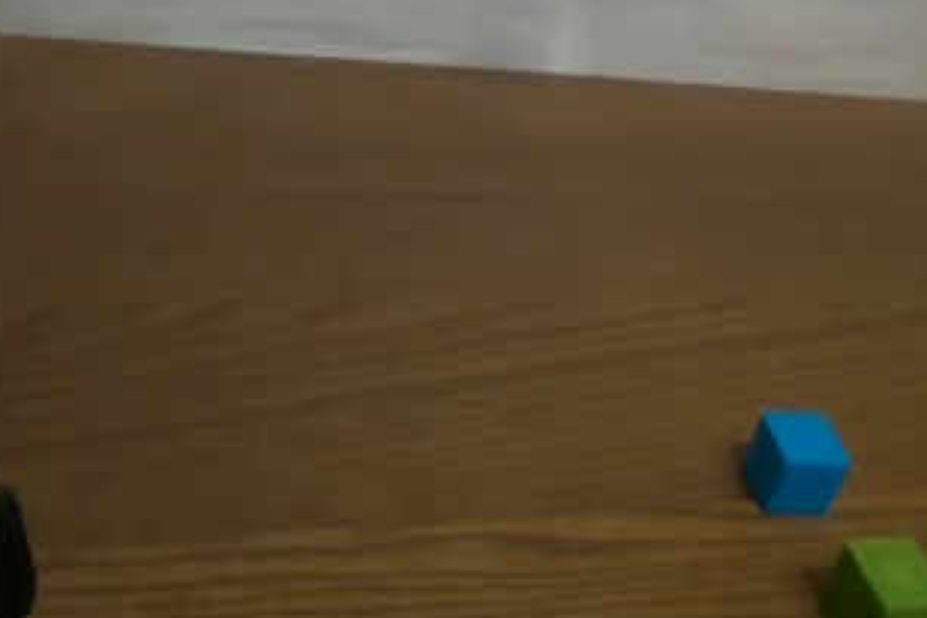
Looking through the camera, the blue cube at (796, 466) is about 34.4 cm away.
A gripper closing on the blue cube at (796, 466) needs an opening of about 3.7 cm.
Relative to the camera, the green cube at (889, 601) sits at a depth of 29.6 cm.
